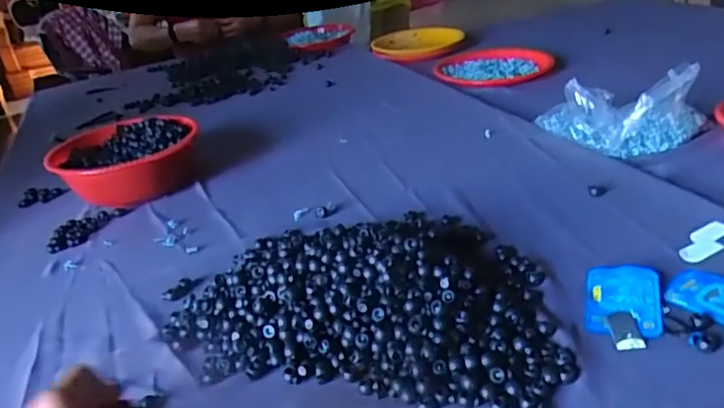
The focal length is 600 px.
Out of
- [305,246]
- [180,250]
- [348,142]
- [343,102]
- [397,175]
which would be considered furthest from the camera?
[343,102]

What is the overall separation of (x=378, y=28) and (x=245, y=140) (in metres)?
1.881

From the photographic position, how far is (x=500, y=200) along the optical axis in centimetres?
80.3

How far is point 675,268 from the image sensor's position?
0.625m

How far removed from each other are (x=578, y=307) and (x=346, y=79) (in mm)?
934

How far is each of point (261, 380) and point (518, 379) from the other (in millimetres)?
226

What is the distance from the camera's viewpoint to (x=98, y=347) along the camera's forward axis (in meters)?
0.632

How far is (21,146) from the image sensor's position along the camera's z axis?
4.566ft

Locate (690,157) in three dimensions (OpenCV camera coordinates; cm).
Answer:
(44.5, -6.2, 81.8)

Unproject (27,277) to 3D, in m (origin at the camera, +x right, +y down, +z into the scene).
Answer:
(-0.439, 0.097, 0.792)

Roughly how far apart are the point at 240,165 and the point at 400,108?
322mm

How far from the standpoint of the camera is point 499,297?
57.8 centimetres

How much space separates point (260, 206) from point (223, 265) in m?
0.169

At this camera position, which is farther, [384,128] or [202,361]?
[384,128]

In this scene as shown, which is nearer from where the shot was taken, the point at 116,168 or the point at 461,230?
the point at 461,230

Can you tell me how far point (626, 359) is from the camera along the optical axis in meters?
0.514

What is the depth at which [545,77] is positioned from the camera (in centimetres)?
127.0

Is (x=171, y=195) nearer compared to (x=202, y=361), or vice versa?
(x=202, y=361)

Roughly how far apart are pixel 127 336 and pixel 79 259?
0.226 meters

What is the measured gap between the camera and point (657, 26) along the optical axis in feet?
4.724

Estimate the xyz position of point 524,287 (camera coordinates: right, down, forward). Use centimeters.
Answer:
(16.4, 8.5, 61.0)

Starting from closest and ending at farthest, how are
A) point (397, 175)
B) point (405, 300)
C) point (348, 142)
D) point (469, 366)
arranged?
1. point (469, 366)
2. point (405, 300)
3. point (397, 175)
4. point (348, 142)

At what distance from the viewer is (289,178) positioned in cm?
97.0
